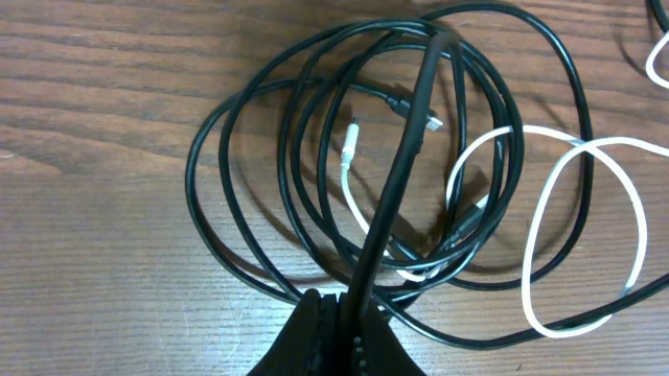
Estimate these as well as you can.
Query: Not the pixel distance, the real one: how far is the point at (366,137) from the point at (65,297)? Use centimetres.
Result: 18 cm
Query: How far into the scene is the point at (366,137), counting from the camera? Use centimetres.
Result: 19 cm
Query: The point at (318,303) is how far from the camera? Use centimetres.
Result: 8 cm
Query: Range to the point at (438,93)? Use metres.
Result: 0.19 m
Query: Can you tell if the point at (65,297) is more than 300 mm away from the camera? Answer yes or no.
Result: No
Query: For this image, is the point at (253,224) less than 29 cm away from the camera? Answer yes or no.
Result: Yes
